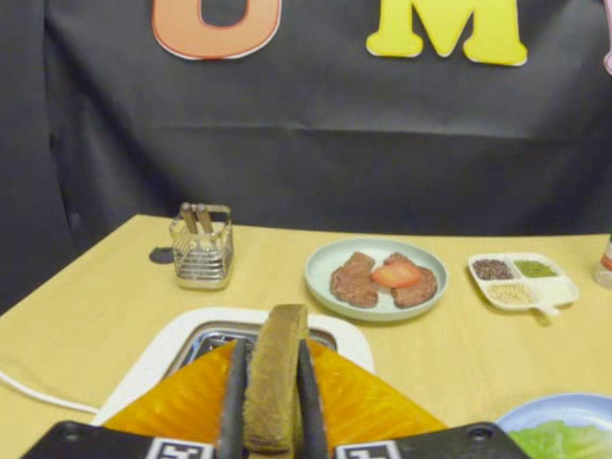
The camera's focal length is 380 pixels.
**Distance of pixel (581, 46) relative to pixel (281, 17)?
A) 144.4 cm B) 624.2 cm C) 300.3 cm D) 69.5 cm**
D

**Distance of pixel (452, 344) relative to pixel (51, 98)?
A) 40.8 cm B) 18.5 cm C) 197.2 cm D) 89.7 cm**
D

**Distance of pixel (97, 41) relative to pixel (323, 254)?
A) 66.1 cm B) 98.7 cm**
A

**Tell me which of pixel (581, 46) and pixel (452, 344) sits nearer to the lens.
A) pixel (452, 344) B) pixel (581, 46)**
A

**Find the depth of pixel (323, 254).
A) 59.4 cm B) 588.4 cm C) 127.6 cm D) 274.0 cm**
A

**If I'm looking through this camera, how far away is pixel (565, 209)?
A) 22.7 cm B) 77.3 cm C) 41.9 cm**
B

